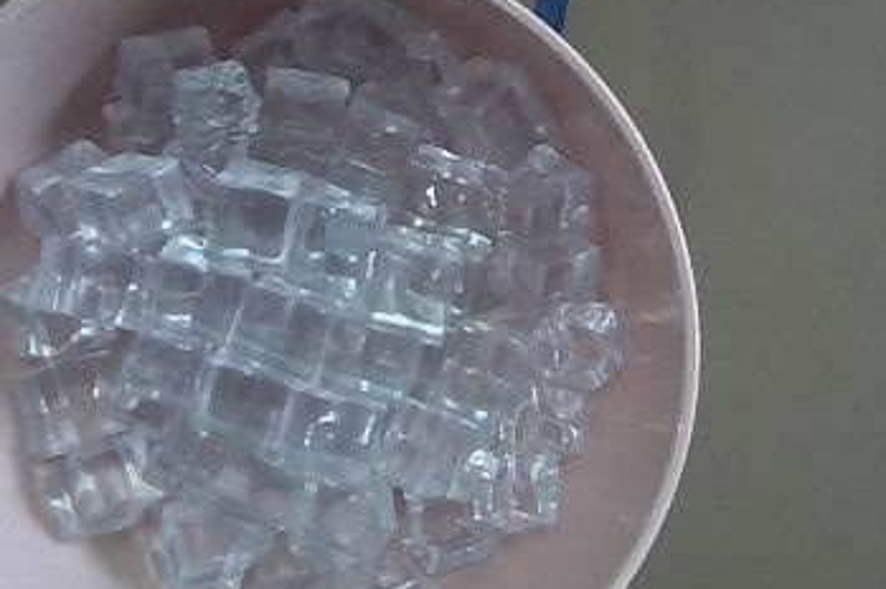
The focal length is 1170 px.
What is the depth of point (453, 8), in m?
0.297
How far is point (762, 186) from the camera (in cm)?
36.8
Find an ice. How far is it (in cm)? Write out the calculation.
Pixel: (39, 184)
Edges: (33, 233), (67, 145)
Apparent size = sqrt((67 - 33)^2 + (233 - 145)^2) = 94 px
Real size ≈ 2.6 cm
Depth = focal length * real size / apparent size = 1170 * 2.6 / 94 = 32.4 cm
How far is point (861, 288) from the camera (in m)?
0.370
